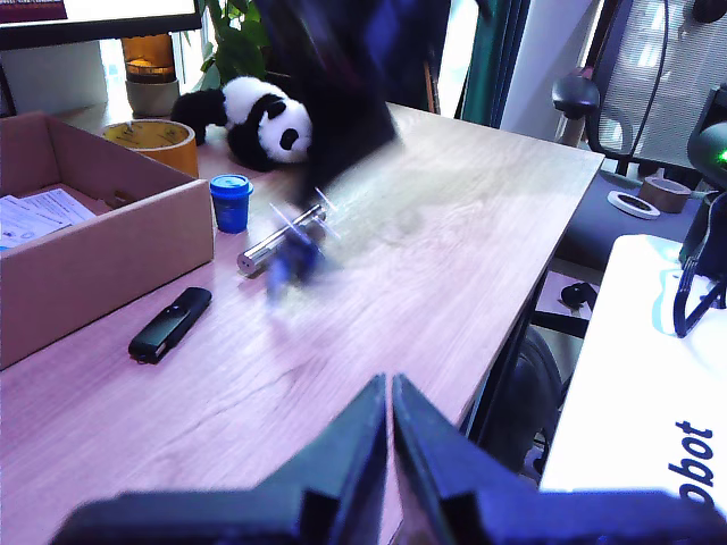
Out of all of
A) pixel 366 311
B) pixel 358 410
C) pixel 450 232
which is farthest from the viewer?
pixel 450 232

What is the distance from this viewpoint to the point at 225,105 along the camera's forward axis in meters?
0.59

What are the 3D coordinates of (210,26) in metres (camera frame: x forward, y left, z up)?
(0.730, 0.234, 0.363)

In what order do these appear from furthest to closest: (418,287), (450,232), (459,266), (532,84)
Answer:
(532,84) → (450,232) → (459,266) → (418,287)

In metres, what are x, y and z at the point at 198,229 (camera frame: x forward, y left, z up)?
(0.376, 0.130, 0.039)

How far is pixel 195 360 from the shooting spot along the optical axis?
31.3 cm

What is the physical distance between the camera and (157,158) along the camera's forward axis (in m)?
0.46

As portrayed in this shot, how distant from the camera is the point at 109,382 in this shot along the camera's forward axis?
0.29m

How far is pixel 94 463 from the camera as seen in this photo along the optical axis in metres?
0.25

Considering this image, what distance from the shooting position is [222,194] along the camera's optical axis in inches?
16.50

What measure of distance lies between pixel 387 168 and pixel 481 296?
25.8 cm

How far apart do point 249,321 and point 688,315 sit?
33.2 centimetres

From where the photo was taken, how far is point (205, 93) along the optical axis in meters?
0.60

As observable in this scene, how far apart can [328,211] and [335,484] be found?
1.412ft

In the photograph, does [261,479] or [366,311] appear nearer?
[261,479]

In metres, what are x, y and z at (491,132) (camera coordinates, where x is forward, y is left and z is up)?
(0.760, -0.170, 0.223)

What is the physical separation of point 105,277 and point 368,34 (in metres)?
0.22

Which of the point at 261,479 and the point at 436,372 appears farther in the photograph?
the point at 436,372

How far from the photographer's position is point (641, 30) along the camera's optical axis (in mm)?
1312

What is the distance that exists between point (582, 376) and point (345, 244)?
21.7cm

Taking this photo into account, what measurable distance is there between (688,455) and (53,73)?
0.76 metres

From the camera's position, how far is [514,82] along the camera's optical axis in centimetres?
161.4

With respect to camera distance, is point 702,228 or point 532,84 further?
point 532,84
